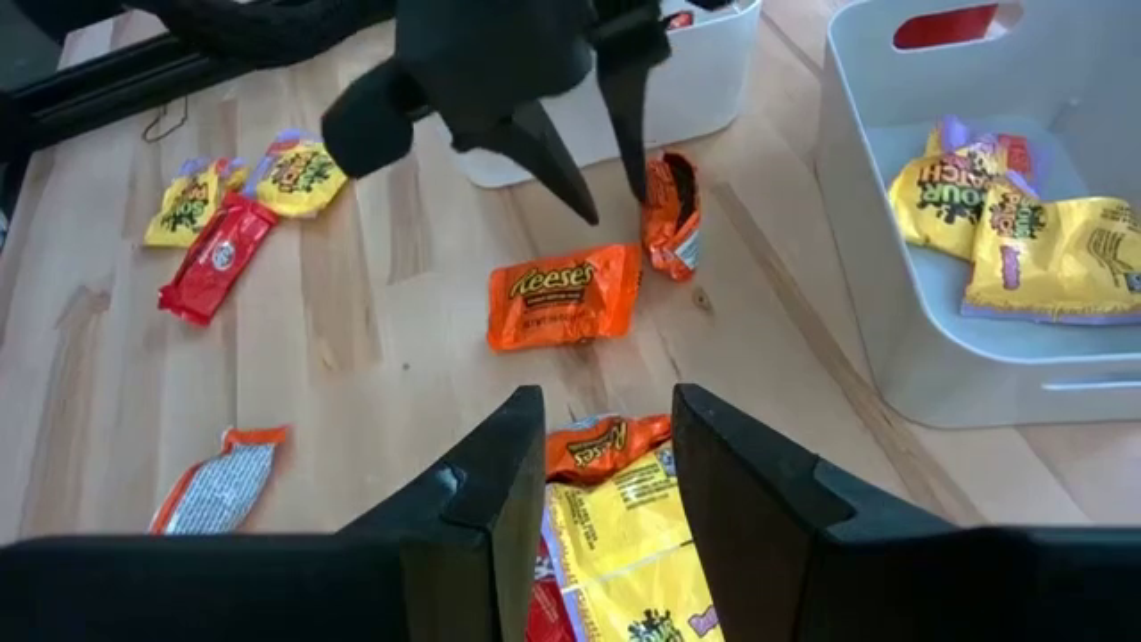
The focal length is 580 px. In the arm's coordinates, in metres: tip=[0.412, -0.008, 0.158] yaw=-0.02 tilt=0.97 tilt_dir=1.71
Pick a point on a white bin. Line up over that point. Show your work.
White bin: at (1040, 82)
Spot straight below the gripper: (676, 566)
Error right in the picture ≈ 0.212 m
Error up in the picture ≈ 0.226 m
Picture right, in the arm's axes = (cos(yaw), sin(yaw)) = (cos(-0.02), sin(-0.02)) = (1.000, -0.020)
Picture up, in the arm's axes = (-sin(yaw), cos(yaw)) = (0.020, 1.000)
Move = error right * picture right + error up * picture up = 0.212 * (1.000, -0.020) + 0.226 * (0.020, 1.000) = (0.217, 0.222) m
New position = tip + move = (0.412, -0.008) + (0.217, 0.222) = (0.629, 0.214) m
Distance to move = sqrt(0.217^2 + 0.222^2) = 0.310 m
Lined up before moving (within 0.02 m)? 0.310 >= 0.02, so no
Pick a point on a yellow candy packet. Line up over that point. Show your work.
Yellow candy packet: at (1056, 275)
Spot straight below the gripper: (676, 566)
Error right in the picture ≈ 0.175 m
Error up in the picture ≈ 0.111 m
Picture right, in the arm's axes = (cos(yaw), sin(yaw)) = (cos(-0.02), sin(-0.02)) = (1.000, -0.020)
Picture up, in the arm's axes = (-sin(yaw), cos(yaw)) = (0.020, 1.000)
Move = error right * picture right + error up * picture up = 0.175 * (1.000, -0.020) + 0.111 * (0.020, 1.000) = (0.177, 0.107) m
New position = tip + move = (0.412, -0.008) + (0.177, 0.107) = (0.589, 0.099) m
Distance to move = sqrt(0.177^2 + 0.107^2) = 0.207 m
Lined up before moving (within 0.02 m)? 0.207 >= 0.02, so no
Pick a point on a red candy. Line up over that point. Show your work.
Red candy: at (223, 248)
Spot straight below the gripper: (676, 566)
Error right in the picture ≈ -0.260 m
Error up in the picture ≈ 0.190 m
Picture right, in the arm's axes = (cos(yaw), sin(yaw)) = (cos(-0.02), sin(-0.02)) = (1.000, -0.020)
Picture up, in the arm's axes = (-sin(yaw), cos(yaw)) = (0.020, 1.000)
Move = error right * picture right + error up * picture up = -0.260 * (1.000, -0.020) + 0.190 * (0.020, 1.000) = (-0.256, 0.195) m
New position = tip + move = (0.412, -0.008) + (-0.256, 0.195) = (0.156, 0.187) m
Distance to move = sqrt((-0.256)^2 + 0.195^2) = 0.322 m
Lined up before moving (within 0.02 m)? 0.322 >= 0.02, so no
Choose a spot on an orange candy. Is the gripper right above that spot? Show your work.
Orange candy: at (564, 296)
Spot straight below the gripper: (676, 566)
Error right in the picture ≈ -0.045 m
Error up in the picture ≈ 0.129 m
Picture right, in the arm's axes = (cos(yaw), sin(yaw)) = (cos(-0.02), sin(-0.02)) = (1.000, -0.020)
Picture up, in the arm's axes = (-sin(yaw), cos(yaw)) = (0.020, 1.000)
Move = error right * picture right + error up * picture up = -0.045 * (1.000, -0.020) + 0.129 * (0.020, 1.000) = (-0.042, 0.130) m
New position = tip + move = (0.412, -0.008) + (-0.042, 0.130) = (0.370, 0.122) m
Distance to move = sqrt((-0.042)^2 + 0.130^2) = 0.137 m
Lined up (within 0.02 m)? 0.137 >= 0.02, so no
